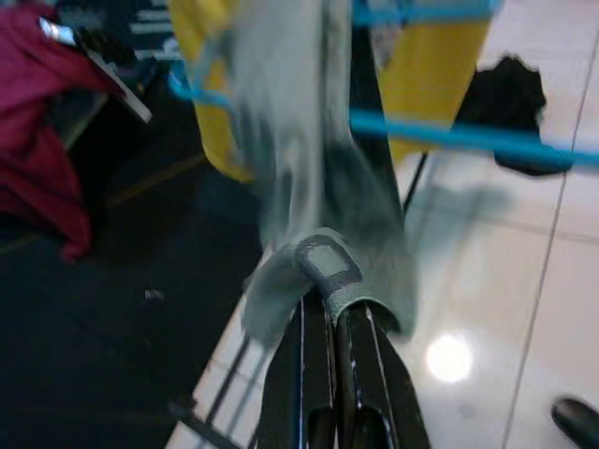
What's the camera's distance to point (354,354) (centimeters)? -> 7.6 centimeters
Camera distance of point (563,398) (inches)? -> 27.7 inches
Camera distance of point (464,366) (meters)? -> 0.776 meters
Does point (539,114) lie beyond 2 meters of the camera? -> No
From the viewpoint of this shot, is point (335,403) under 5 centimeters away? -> No
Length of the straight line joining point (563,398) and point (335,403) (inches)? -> 33.4 inches
